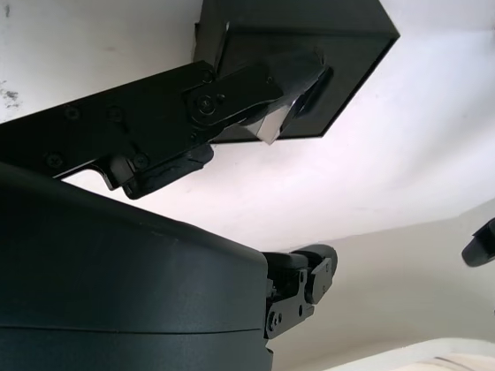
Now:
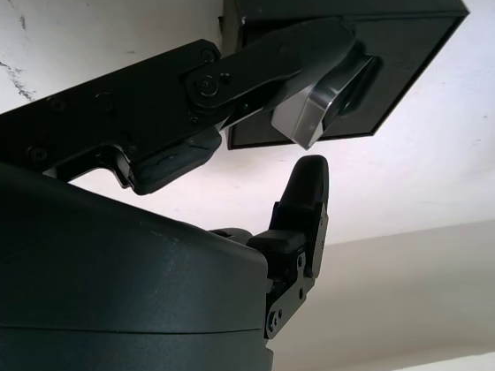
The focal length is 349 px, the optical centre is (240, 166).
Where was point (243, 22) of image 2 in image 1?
[227, 28]
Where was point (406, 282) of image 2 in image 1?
[341, 285]
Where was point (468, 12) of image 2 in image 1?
[398, 35]
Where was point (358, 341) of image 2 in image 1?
[298, 344]
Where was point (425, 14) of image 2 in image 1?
[368, 34]
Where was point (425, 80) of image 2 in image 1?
[363, 93]
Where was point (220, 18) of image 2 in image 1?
[196, 24]
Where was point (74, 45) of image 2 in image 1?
[55, 38]
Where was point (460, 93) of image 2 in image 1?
[391, 105]
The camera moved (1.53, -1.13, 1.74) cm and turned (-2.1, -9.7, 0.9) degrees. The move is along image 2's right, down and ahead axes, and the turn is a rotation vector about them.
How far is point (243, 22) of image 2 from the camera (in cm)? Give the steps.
Match in image 1: (227, 28)
Lens distortion: small
Corrected for the turn = (227, 28) rotated by (2.1, 9.7, -0.9) degrees = (284, 12)
Parallax in x = 284 - 243 = 41 px
Pixels from centre = 284 - 240 = 44 px
Depth = (focal length * move right - pixels from centre * move ahead) / parallax = (349 * 1.53 - 44 * 1.74) / 41 = (533.97 - 76.56) / 41 = 457.41 / 41 = 11.2 cm
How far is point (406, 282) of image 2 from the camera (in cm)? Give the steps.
Match in image 1: (341, 285)
Lens distortion: small
Corrected for the turn = (341, 285) rotated by (2.1, 9.7, -0.9) degrees = (409, 276)
Parallax in y = 276 - 282 = -6 px, too small to triangulate
Estimated depth: about 98.2 cm
